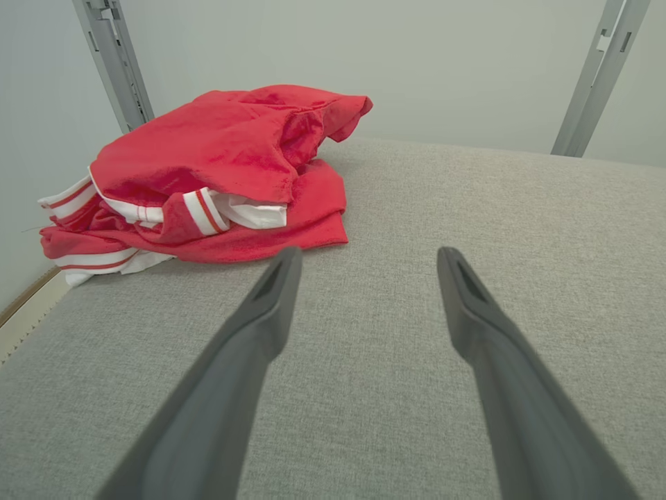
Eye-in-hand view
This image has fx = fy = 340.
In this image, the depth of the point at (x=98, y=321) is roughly 263 mm.
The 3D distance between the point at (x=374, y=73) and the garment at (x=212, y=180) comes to 590 mm.
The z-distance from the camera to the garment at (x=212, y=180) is 246 mm.
